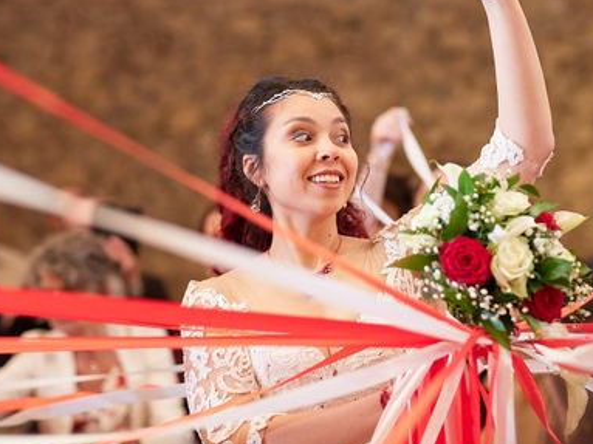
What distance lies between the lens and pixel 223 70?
8926 mm

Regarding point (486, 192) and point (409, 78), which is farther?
point (409, 78)

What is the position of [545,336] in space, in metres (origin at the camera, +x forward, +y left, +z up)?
(2.71, -0.47, -0.21)

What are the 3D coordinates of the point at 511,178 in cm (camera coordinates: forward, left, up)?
(270, -40, 8)

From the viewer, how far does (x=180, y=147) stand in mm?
8949

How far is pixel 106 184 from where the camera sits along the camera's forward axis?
8881mm

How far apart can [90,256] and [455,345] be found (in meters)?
2.45

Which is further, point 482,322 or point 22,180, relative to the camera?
point 482,322

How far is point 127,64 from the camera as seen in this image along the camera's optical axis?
8.94m

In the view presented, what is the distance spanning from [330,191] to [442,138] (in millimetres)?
6083

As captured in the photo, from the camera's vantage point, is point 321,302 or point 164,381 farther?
point 164,381

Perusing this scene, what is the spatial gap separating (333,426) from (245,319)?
0.91 feet

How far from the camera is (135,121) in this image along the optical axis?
8.94 metres

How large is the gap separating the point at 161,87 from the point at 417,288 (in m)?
6.22

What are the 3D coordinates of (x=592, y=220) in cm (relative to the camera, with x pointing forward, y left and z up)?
(877, -179, 1)

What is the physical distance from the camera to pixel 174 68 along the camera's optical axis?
8932 millimetres

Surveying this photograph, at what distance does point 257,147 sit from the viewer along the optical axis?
122 inches

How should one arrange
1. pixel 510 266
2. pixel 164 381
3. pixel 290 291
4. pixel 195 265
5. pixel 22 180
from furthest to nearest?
pixel 195 265
pixel 164 381
pixel 290 291
pixel 510 266
pixel 22 180

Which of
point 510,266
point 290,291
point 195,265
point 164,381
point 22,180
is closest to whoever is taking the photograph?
point 22,180

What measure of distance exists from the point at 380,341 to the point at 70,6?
21.9 ft

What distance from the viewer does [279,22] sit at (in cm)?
901

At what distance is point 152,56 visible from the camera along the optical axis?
29.4ft

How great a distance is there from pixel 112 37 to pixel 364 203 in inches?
228
